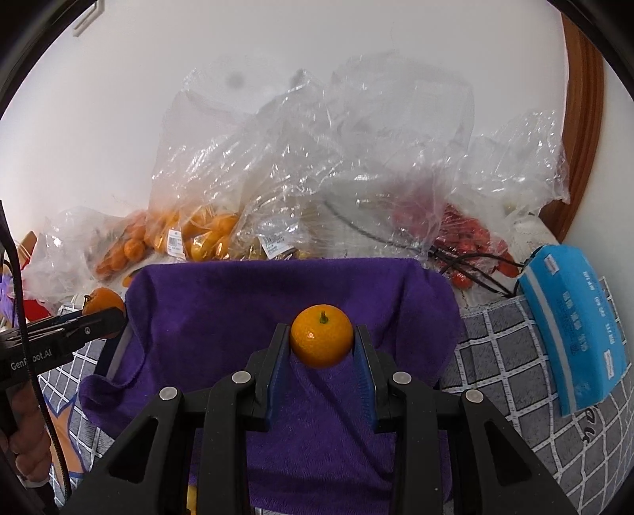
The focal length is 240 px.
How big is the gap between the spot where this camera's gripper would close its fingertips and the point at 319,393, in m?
0.071

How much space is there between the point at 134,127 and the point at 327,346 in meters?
0.428

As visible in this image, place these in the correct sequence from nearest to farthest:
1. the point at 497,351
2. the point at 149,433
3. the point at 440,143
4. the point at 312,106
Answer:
1. the point at 149,433
2. the point at 440,143
3. the point at 497,351
4. the point at 312,106

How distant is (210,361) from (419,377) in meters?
0.179

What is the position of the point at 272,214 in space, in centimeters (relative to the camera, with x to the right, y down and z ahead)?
(-5.0, -5.6, 24.2)

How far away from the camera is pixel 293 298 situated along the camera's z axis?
0.765 ft

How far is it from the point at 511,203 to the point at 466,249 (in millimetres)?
112

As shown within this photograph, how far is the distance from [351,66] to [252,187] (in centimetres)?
19.7

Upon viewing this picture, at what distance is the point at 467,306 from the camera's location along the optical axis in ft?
0.671

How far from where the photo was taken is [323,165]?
0.196 m

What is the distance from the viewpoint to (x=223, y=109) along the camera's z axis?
0.649 feet

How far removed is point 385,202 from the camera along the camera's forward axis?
0.192 meters

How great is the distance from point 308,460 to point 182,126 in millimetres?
337

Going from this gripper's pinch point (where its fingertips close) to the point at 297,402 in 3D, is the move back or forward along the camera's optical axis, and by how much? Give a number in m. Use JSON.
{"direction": "forward", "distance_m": 0.040}

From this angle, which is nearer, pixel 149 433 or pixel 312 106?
pixel 149 433

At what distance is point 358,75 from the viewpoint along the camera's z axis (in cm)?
22.7

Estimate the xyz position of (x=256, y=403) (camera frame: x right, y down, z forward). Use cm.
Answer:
(-2.1, 4.3, 6.7)

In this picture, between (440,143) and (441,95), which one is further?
(441,95)

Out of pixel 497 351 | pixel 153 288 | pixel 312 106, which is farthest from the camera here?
pixel 153 288

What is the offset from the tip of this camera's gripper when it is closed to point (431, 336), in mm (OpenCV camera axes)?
(81, 13, 36)

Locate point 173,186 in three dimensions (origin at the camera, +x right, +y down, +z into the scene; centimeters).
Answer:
(-19.6, -11.0, 26.7)

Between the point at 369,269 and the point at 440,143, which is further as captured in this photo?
the point at 369,269

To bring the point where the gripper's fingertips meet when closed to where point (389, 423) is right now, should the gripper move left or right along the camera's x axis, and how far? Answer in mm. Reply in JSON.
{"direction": "right", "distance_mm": 20}

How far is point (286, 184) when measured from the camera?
22.4 centimetres

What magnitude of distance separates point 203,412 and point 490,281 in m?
0.262

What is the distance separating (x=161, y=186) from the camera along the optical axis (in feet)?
0.872

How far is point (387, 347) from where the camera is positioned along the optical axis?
189 mm
